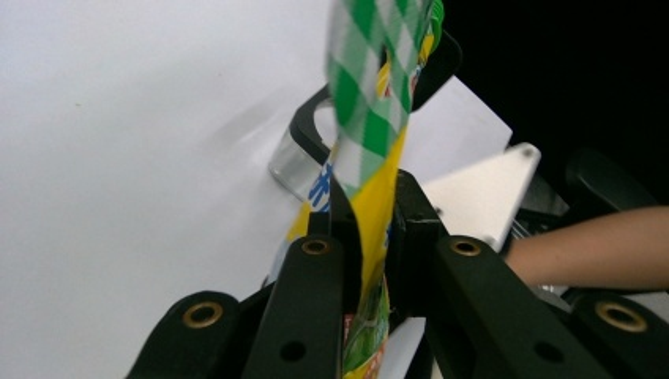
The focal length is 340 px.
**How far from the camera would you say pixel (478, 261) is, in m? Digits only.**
0.07

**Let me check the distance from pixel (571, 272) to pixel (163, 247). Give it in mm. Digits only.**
347

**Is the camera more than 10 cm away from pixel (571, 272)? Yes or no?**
yes

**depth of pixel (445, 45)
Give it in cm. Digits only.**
26

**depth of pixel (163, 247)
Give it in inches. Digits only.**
10

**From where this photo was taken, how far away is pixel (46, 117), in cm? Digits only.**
26

